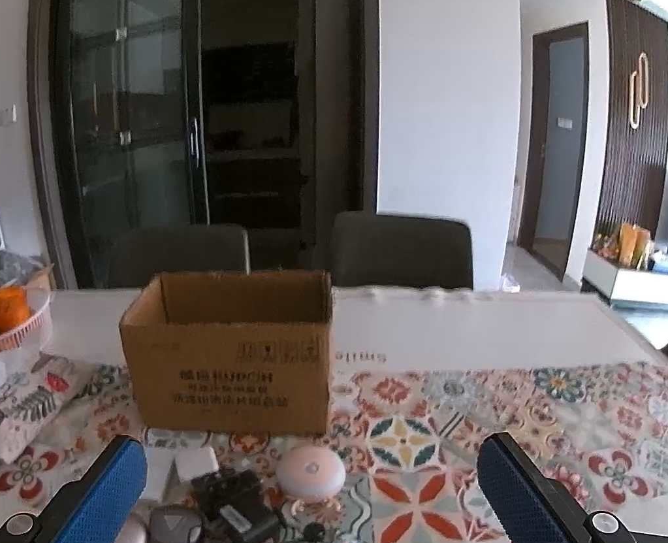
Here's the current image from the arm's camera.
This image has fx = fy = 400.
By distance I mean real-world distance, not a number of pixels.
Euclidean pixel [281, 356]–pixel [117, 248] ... 27.2 in
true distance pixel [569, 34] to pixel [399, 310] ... 125.5 in
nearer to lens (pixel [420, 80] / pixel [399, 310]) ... Pixel [399, 310]
